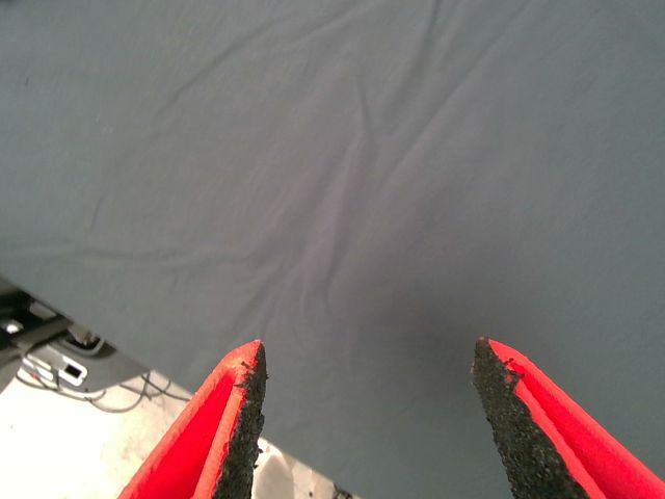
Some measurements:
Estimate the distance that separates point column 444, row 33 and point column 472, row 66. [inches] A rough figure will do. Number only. 1
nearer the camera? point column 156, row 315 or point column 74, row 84 point column 74, row 84
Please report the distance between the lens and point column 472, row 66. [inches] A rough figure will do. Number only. 11
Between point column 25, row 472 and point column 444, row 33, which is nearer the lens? point column 444, row 33
